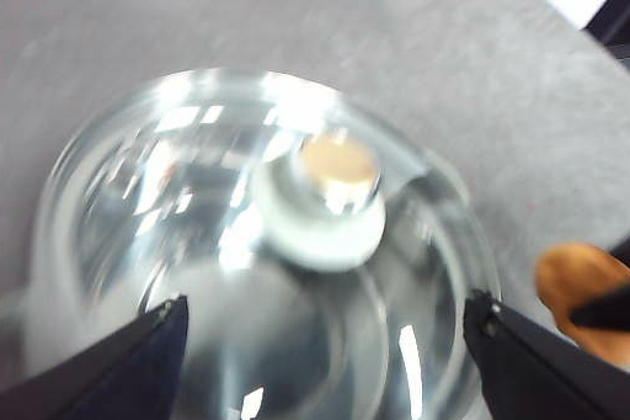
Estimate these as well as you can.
Q: Would the hand remain short of the lid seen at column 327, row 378 following a 40 cm forward move along its axis?
A: No.
Q: As viewed from the wrist camera, by how much is the lid above or below the gripper's line?
A: Down by 17.0 cm.
